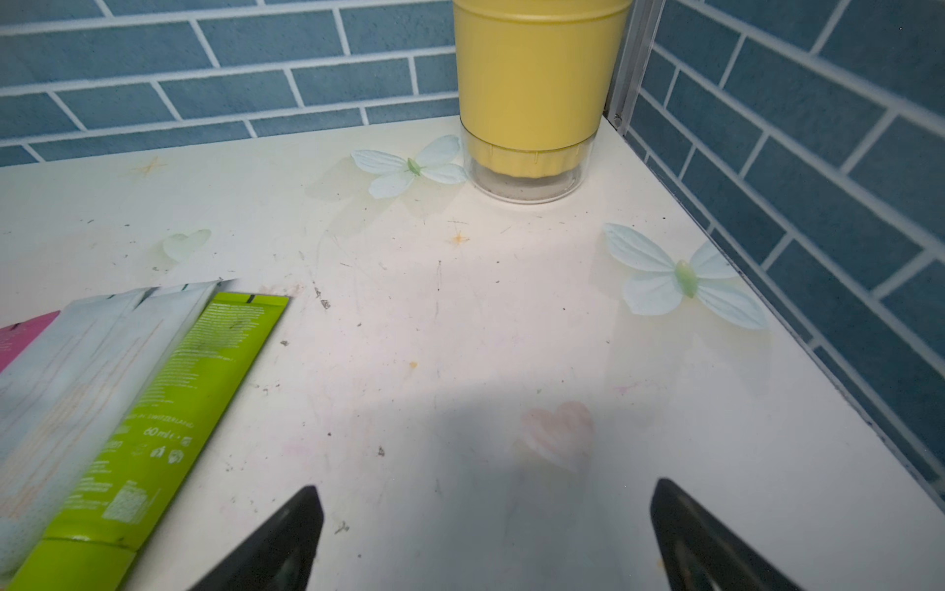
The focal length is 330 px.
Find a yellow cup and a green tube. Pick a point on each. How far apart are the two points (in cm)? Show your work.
Yellow cup: pixel (531, 86), depth: about 20.8 cm
Green tube: pixel (179, 398), depth: about 16.1 cm
Offset in the image plane: about 24.7 cm
Depth offset = 20.8 - 16.1 = 4.7 cm
Straight-line distance = sqrt(offset in the image plane^2 + depth offset^2) = sqrt(24.7^2 + 4.7^2) = 25.1 cm
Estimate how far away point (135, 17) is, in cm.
29.3
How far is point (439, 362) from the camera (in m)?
0.19
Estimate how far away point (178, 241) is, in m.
0.26
